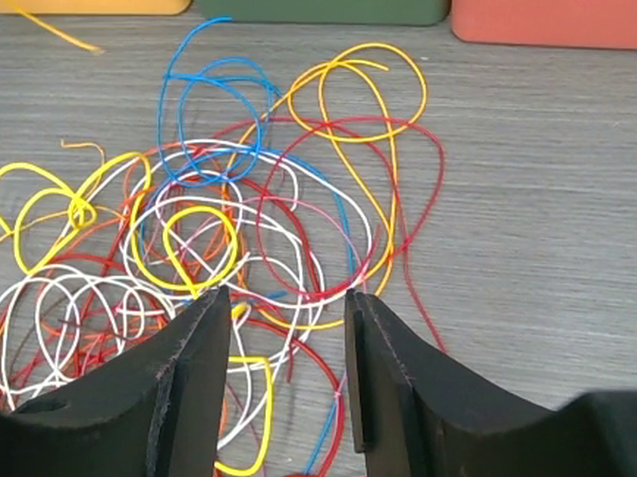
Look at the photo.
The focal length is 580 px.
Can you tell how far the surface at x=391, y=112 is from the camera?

Looks like 37.6 centimeters.

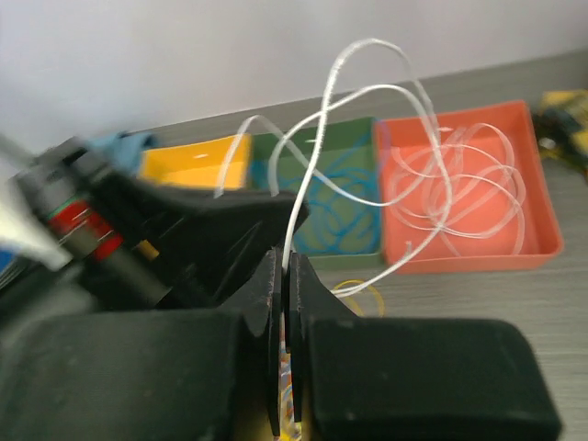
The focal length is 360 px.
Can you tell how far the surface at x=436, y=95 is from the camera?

Looks like 55.4 centimeters.

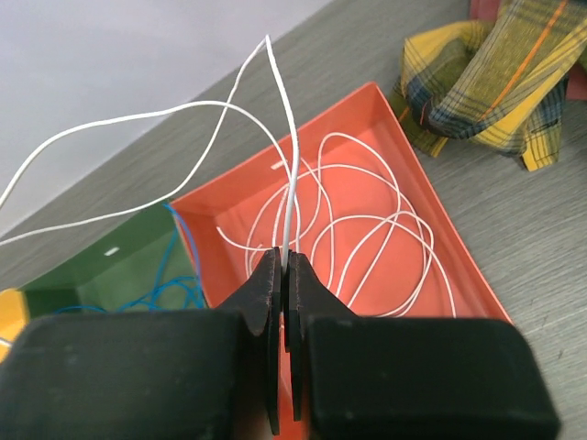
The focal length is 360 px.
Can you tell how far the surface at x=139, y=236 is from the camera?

Looks like 33.7 centimeters.

